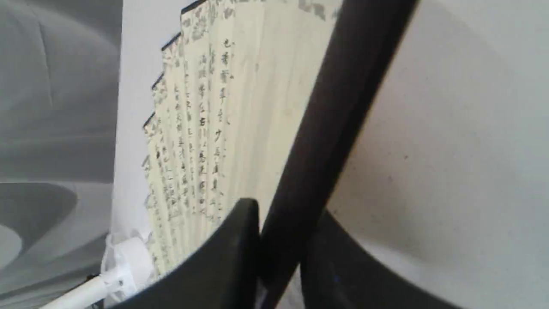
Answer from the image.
- the spot at (137, 228) distance to camera: 23.7 inches
- the spot at (137, 228) / the spot at (466, 271) distance: 21.6 inches
- lens-to-spot at (24, 50) distance: 48.1 inches
- the spot at (535, 24) depth (from camera): 4.3 inches
